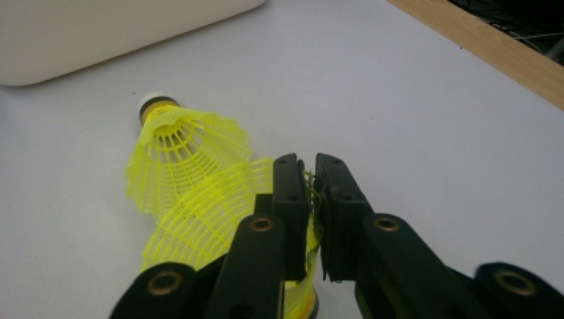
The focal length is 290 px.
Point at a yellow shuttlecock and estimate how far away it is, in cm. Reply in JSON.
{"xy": [193, 142], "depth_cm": 18.4}
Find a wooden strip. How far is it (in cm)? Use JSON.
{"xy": [531, 69], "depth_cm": 28.2}
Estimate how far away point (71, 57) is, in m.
0.20
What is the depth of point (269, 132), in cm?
20.2
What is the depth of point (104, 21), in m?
0.20
